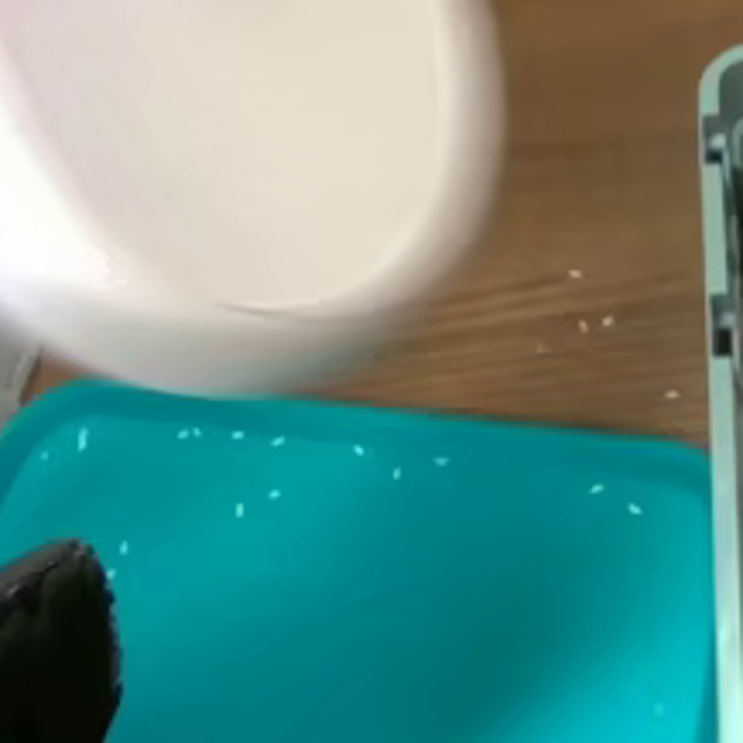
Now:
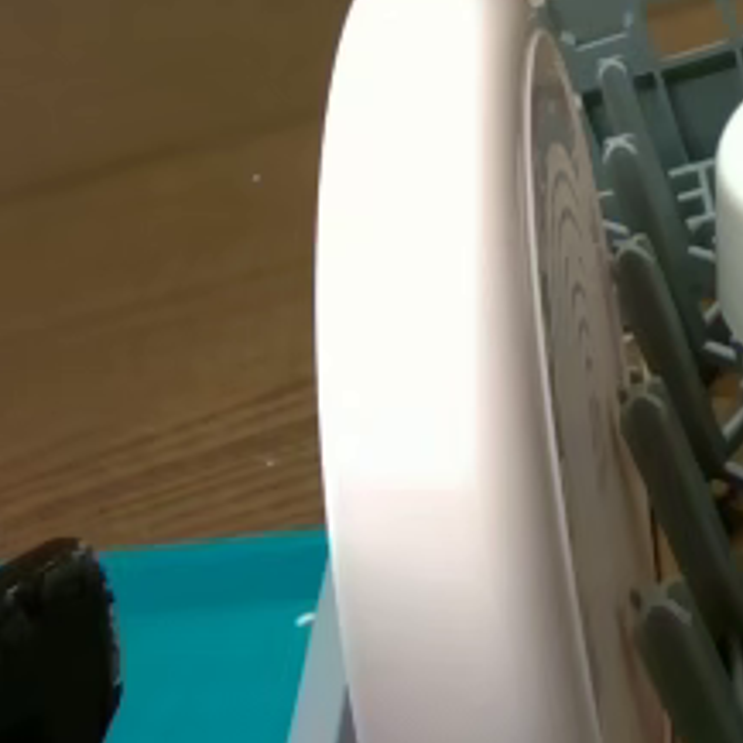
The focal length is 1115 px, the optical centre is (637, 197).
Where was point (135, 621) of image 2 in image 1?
[471, 464]
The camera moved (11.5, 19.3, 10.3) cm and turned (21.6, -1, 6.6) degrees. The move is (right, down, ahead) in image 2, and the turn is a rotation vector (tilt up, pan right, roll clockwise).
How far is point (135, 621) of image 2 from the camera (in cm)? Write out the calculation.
Same point in image 1: (471, 464)
Lens distortion: small
Without the rotation = (471, 464) rotated by (-21.6, 1, -6.6) degrees = (526, 999)
Shift in x = 526 - 135 = 391 px
Pixels from centre = 526 - 637 = -111 px
Depth = (focal length × move right - pixels from centre × move ahead) / shift = (1115 × 11.5 - (-111) × 10.3) / 391 = (12822.5 - (-1143.3)) / 391 = 13965.8 / 391 = 35.7 cm
